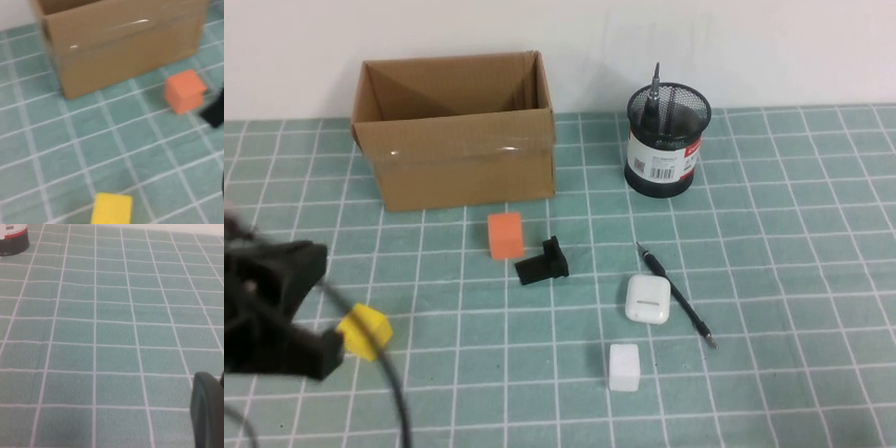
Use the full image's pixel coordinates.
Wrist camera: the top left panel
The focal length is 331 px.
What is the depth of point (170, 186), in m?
0.362
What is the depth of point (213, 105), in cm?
42.0
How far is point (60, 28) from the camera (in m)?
0.331
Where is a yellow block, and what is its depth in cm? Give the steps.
Pixel: (111, 209)
Edges: (92, 207), (131, 211)
Size in the image = sqrt((131 - 92)^2 + (211 - 207)^2) = 39 px
Real size ≈ 3.7 cm
Depth = focal length * real size / size in the image = 331 * 3.7 / 39 = 31.4 cm
